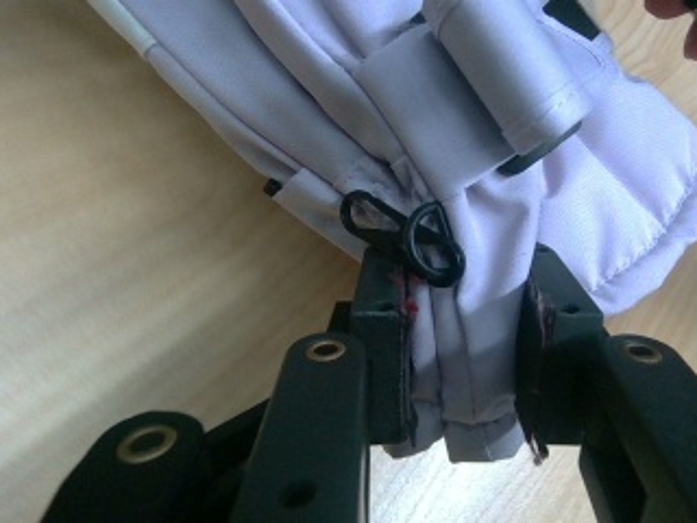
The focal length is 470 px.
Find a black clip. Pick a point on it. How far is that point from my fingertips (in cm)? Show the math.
Where the fingertips would meet: at (452, 293), depth ≈ 11.4 cm
Black clip: at (404, 240), depth ≈ 8.9 cm
Forward = object depth - fingertip depth = 8.9 - 11.4 = -2.5 cm
Right of the fingertips ≈ -1.1 cm
Down from the fingertips ≈ -1.1 cm
Distance = sqrt(forward^2 + right^2 + down^2) = sqrt((-2.5)^2 + (-1.1)^2 + (-1.1)^2) = 2.9 cm
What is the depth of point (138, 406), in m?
0.128
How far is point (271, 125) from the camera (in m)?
0.097
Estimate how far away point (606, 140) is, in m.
0.112
